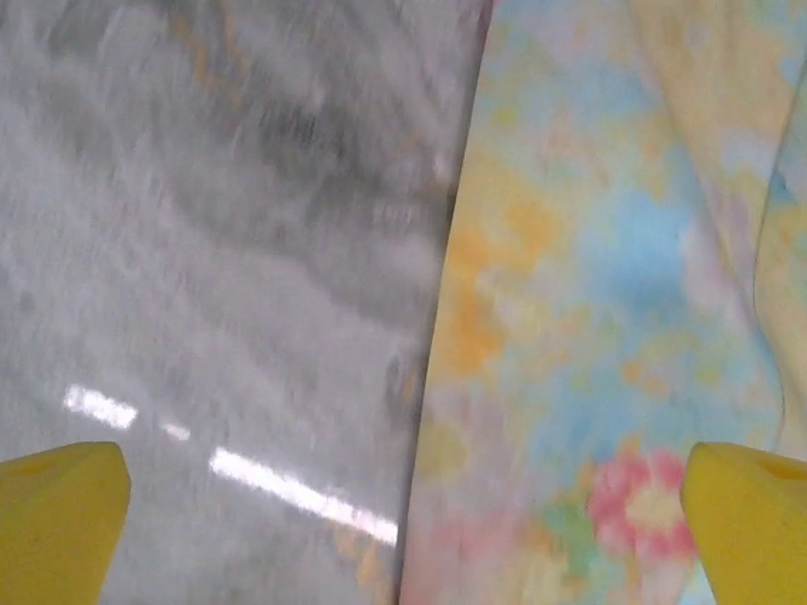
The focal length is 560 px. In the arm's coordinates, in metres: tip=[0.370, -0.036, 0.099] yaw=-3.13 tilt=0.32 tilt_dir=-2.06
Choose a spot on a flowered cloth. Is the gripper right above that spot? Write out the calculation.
Flowered cloth: pixel (642, 291)
Going straight down, the gripper lands at: (361, 332)
Gap right in the image: about 0.095 m
Gap up in the image: about 0.009 m
Image right, in the arm's axes = (cos(yaw), sin(yaw)) = (cos(-3.13), sin(-3.13)) = (-1.000, -0.012)
Image up, in the arm's axes = (-sin(yaw), cos(yaw)) = (0.012, -1.000)
Move = gap right * image right + gap up * image up = 0.095 * (-1.000, -0.012) + 0.009 * (0.012, -1.000) = (-0.095, -0.010) m
Goal = tip + move = (0.370, -0.036) + (-0.095, -0.010) = (0.275, -0.046) m
Distance to move = sqrt((-0.095)^2 + (-0.010)^2) = 0.096 m
Lined up (within 0.02 m)? 0.096 >= 0.02, so no
